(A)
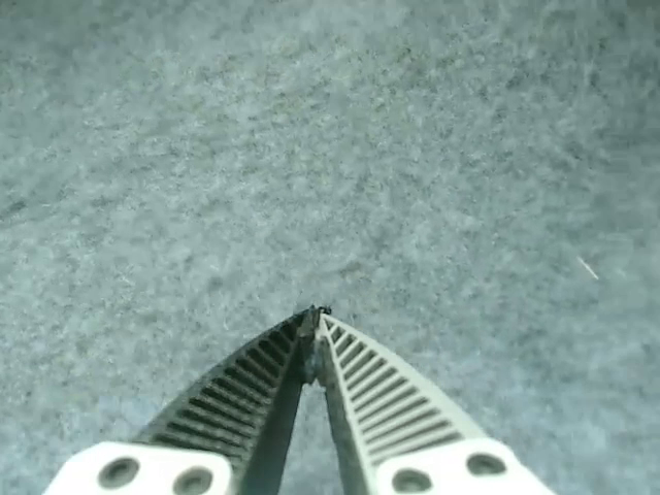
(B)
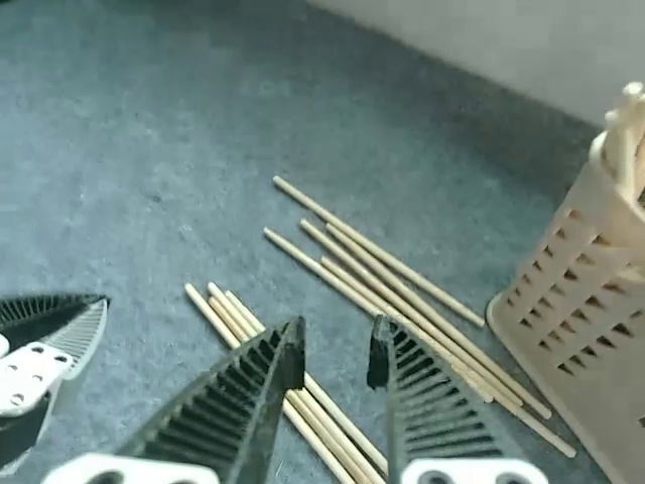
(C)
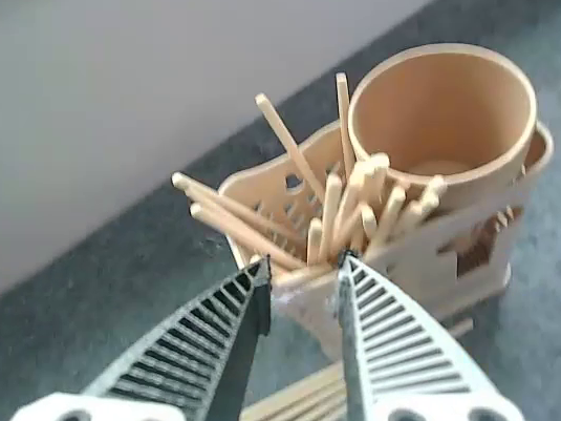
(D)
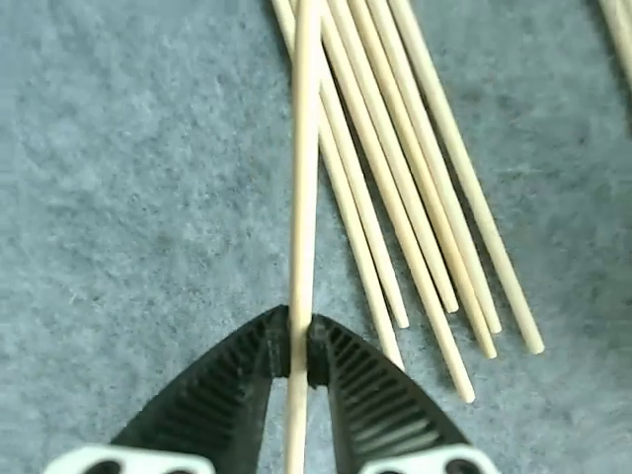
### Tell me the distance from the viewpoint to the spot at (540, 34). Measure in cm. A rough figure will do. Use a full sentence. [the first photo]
The estimated depth of the spot at (540, 34) from the camera is 17 cm.

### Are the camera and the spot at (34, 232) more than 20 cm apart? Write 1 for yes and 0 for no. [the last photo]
0

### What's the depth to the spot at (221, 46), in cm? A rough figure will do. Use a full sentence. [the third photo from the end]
The camera is separated from the spot at (221, 46) by 47 cm.

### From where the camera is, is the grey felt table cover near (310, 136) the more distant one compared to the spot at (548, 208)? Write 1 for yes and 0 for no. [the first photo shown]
1

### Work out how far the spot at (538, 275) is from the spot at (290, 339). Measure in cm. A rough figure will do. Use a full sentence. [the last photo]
Measured point to point, the spot at (538, 275) and the spot at (290, 339) are 10 cm apart.

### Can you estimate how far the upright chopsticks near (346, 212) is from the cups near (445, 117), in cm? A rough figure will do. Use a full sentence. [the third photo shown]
The 3D distance between the cups near (445, 117) and the upright chopsticks near (346, 212) comes to 9 cm.

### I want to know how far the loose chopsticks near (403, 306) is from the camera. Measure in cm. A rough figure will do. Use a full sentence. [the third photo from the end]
From the lens, the loose chopsticks near (403, 306) are about 31 cm away.

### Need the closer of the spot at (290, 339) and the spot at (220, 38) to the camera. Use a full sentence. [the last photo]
Of the spot at (290, 339) and the spot at (220, 38), the camera is closer to the spot at (290, 339).

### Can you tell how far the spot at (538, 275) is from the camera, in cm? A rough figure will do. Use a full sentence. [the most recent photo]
The range from the camera to the spot at (538, 275) is 17 cm.

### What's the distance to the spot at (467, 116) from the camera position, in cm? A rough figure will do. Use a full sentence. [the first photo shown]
The spot at (467, 116) has a depth from the camera of 16 cm.

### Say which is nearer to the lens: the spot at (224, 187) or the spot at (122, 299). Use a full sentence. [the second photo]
The spot at (224, 187) and the spot at (122, 299) differ in depth, and the closer of them is the spot at (122, 299).

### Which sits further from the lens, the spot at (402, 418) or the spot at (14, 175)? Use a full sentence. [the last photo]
Of the pair the spot at (14, 175) and the spot at (402, 418), the one farther out is the spot at (14, 175).

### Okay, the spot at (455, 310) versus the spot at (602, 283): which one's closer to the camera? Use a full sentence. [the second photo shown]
Of the spot at (455, 310) and the spot at (602, 283), the lower depth value goes to the spot at (602, 283).

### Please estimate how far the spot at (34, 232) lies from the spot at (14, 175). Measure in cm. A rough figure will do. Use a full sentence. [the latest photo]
The actual distance between the spot at (34, 232) and the spot at (14, 175) is close to 2 cm.

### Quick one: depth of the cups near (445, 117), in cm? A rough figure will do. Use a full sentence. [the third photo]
In camera coordinates, the cups near (445, 117) have a depth of 25 cm.

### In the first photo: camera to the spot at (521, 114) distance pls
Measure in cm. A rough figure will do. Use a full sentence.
The spot at (521, 114) appears at a camera distance of 16 cm.

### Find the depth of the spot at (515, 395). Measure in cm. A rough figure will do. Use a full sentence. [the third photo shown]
The camera is separated from the spot at (515, 395) by 29 cm.

